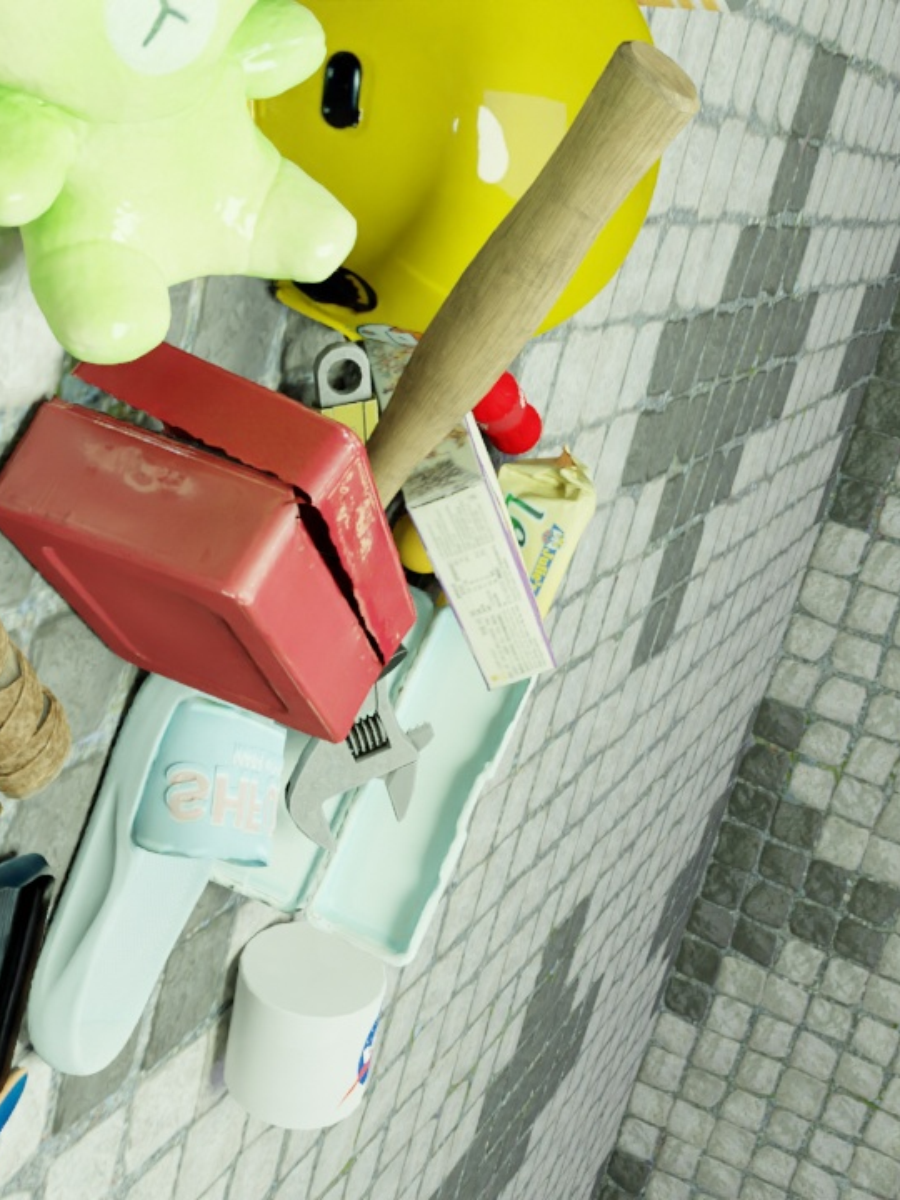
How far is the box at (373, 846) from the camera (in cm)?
85.2
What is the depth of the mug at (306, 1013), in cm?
97.5
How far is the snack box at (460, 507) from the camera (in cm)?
79.8
